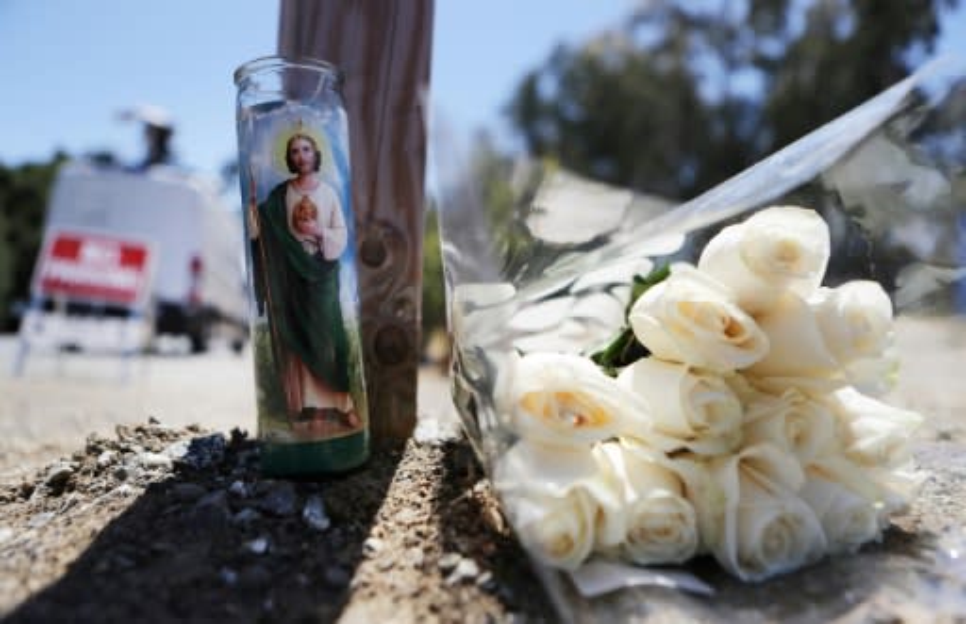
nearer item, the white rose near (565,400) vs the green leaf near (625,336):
the white rose
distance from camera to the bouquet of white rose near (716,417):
36.1 centimetres
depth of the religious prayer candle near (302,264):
40.9 centimetres
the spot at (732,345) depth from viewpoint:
35.5 centimetres
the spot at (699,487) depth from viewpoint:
35.9 centimetres
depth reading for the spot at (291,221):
40.6 centimetres
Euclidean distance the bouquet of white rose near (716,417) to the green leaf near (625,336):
9.1 centimetres
